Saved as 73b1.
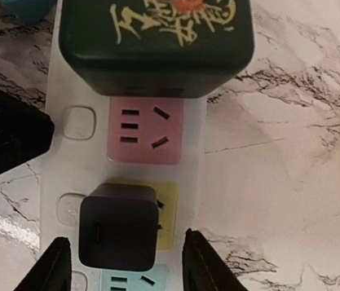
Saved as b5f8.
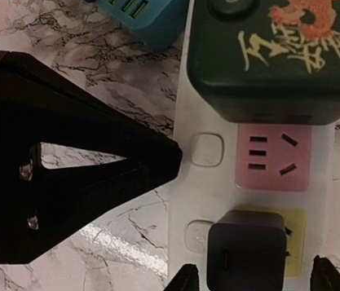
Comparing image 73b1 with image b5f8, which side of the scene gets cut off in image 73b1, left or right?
left
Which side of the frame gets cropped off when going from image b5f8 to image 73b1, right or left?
left
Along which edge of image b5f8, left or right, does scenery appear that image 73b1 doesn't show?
left
